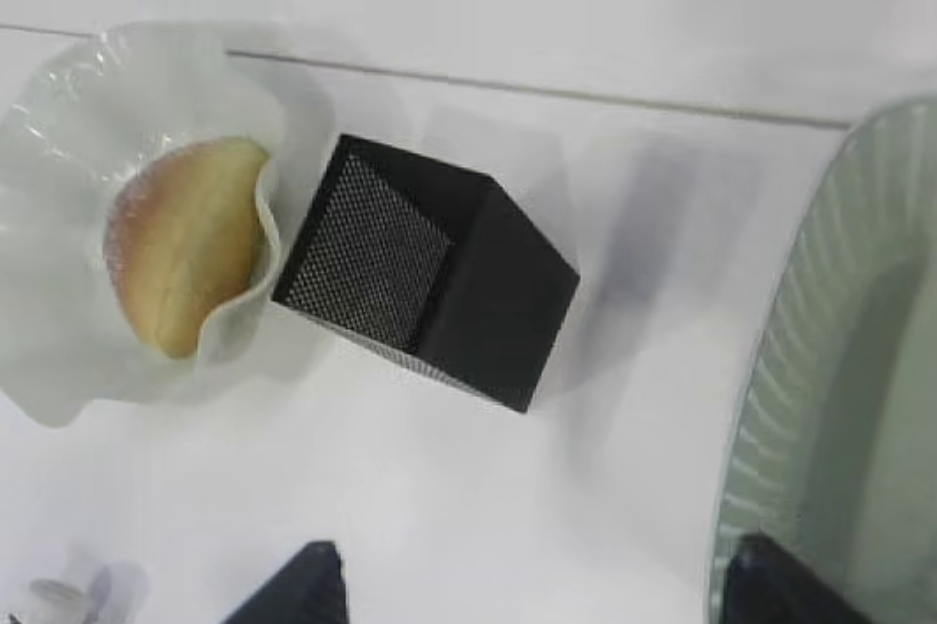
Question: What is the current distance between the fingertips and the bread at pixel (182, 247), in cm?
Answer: 36.2

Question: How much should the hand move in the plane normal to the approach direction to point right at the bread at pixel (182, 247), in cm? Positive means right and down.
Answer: [-16.3, 4.4]

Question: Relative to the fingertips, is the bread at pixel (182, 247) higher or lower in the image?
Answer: higher

